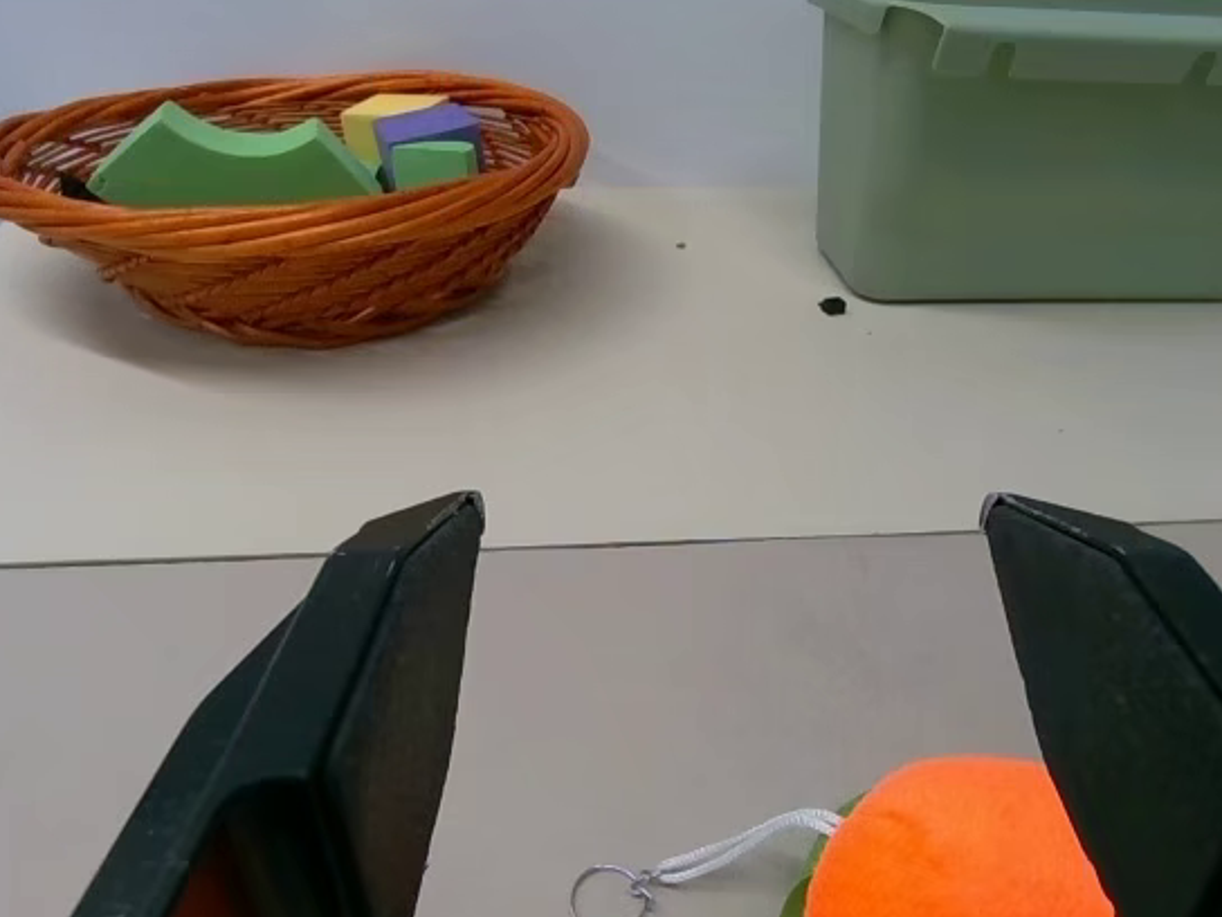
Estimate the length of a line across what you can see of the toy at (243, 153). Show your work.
True size ≈ 9.4 cm
Opposite edges: (111, 153), (349, 153)
Size in the image = 349 − 111 = 238 px
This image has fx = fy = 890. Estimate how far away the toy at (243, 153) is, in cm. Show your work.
Depth = focal length × true size / size in the image = 890 × 9.4 / 238 = 35.2 cm
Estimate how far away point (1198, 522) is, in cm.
29.5
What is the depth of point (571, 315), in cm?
40.9
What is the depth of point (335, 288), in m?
0.345
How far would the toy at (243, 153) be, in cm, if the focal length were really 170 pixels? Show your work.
Depth = focal length × true size / size in the image = 170 × 9.4 / 238 = 6.7 cm
